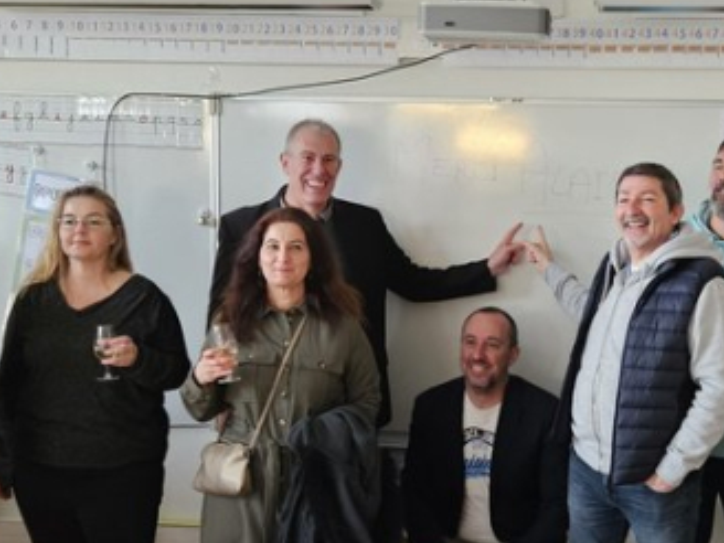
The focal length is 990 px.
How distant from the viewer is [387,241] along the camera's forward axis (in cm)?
339

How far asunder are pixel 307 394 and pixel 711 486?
1.25 meters

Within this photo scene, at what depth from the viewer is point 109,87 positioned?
11.9 ft

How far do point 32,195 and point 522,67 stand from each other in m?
1.78

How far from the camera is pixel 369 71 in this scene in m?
3.43

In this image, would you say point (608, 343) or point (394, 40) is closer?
point (608, 343)

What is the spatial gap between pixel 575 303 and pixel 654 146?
60 cm

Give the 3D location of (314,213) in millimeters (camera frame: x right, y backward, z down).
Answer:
(-143, -3245, -186)

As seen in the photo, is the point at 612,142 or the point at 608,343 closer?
the point at 608,343

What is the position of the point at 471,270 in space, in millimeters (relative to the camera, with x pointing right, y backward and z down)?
(374, -3345, -3)

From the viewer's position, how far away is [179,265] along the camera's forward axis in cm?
364

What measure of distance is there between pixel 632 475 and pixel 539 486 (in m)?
0.63

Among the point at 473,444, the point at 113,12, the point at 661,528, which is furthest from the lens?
the point at 113,12

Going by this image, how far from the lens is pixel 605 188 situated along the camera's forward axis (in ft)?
10.8

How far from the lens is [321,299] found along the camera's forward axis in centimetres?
278

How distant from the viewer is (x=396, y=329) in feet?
11.3

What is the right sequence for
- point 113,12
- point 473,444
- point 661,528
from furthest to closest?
1. point 113,12
2. point 473,444
3. point 661,528

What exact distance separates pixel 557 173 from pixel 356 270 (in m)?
0.75

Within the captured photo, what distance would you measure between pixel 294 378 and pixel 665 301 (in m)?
1.01

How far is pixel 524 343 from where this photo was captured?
3.37 m

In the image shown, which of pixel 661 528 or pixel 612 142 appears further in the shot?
pixel 612 142

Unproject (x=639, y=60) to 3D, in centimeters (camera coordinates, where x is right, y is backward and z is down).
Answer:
(93, -324, -70)

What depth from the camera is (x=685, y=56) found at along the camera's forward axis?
3.20m
